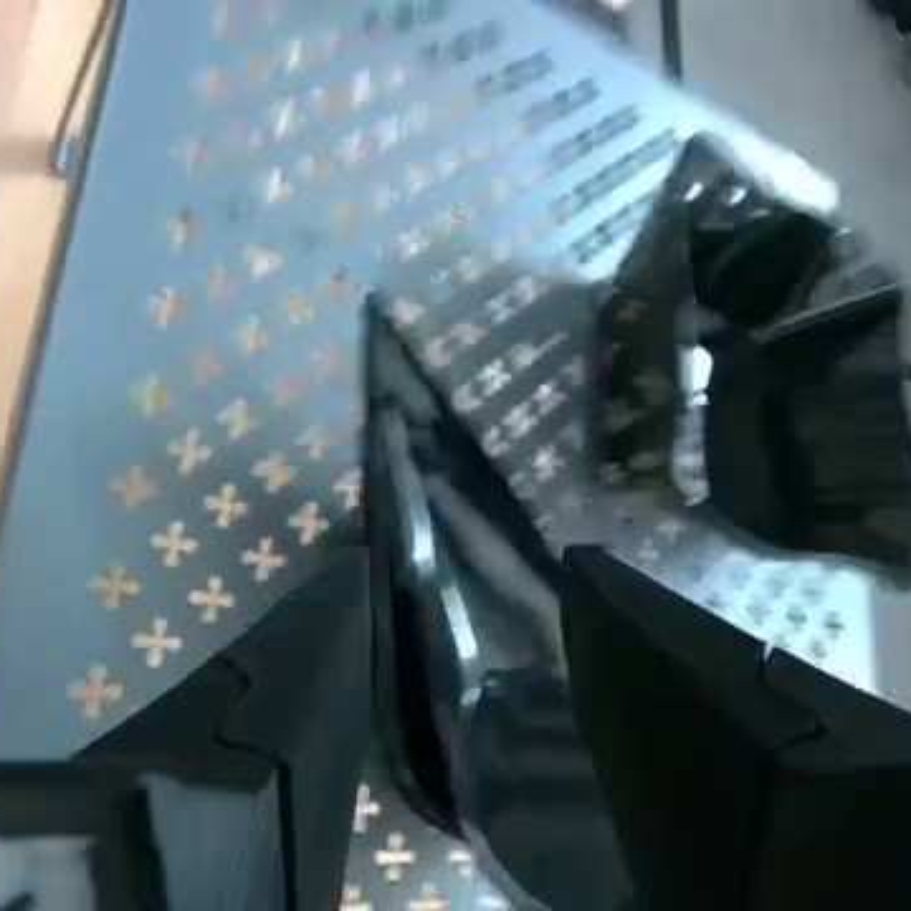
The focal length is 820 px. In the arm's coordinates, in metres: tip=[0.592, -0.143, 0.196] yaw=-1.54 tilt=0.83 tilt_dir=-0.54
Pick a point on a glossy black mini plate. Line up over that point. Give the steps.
Glossy black mini plate: pixel (436, 608)
Going straight down, the gripper lands at: (423, 609)
Gap right in the picture ≈ 0.002 m
Gap up in the picture ≈ 0.000 m
Picture right, in the arm's axes = (cos(yaw), sin(yaw)) = (cos(-1.54), sin(-1.54)) = (0.031, -1.000)
Picture up, in the arm's axes = (-sin(yaw), cos(yaw)) = (1.000, 0.031)
Move = gap right × picture right + gap up × picture up = 0.002 × (0.031, -1.000) + 0.000 × (1.000, 0.031) = (0.000, -0.002) m
New position = tip + move = (0.592, -0.143) + (0.000, -0.002) = (0.592, -0.145) m
Length of the move = √(0.000² + (-0.002)²) = 0.002 m
Lined up before moving (within 0.02 m)? 0.002 < 0.02, so yes
